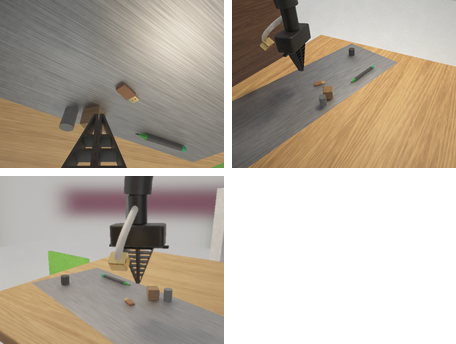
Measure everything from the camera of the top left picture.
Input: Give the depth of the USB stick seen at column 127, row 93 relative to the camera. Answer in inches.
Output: 7.4 in
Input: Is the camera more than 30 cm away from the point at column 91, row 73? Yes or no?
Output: no
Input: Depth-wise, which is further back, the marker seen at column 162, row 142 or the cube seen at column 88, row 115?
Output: the marker
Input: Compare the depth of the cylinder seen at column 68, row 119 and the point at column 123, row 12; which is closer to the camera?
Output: the point at column 123, row 12
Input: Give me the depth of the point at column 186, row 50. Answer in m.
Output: 0.151 m
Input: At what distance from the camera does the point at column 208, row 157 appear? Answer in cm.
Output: 34.3 cm
